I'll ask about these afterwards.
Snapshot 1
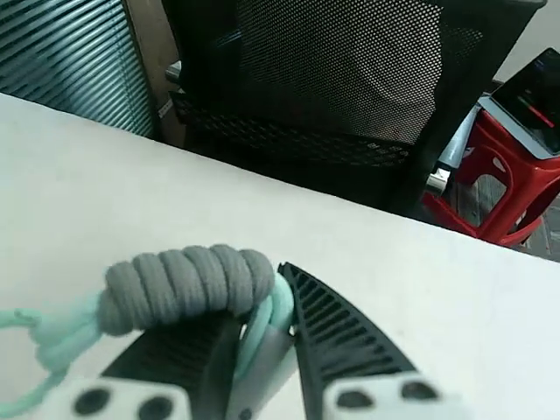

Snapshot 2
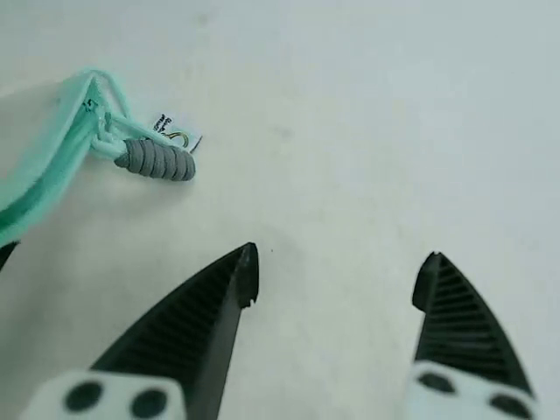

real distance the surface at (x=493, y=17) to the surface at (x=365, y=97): 4.7in.
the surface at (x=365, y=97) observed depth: 10.2in.
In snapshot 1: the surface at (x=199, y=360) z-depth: 3.6in.
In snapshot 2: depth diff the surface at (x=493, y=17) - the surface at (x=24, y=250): 2.6in.
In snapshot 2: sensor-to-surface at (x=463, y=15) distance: 11.3in.
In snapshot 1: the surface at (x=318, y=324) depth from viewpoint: 4.2in.
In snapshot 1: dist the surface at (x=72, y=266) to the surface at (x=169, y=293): 10.6in.
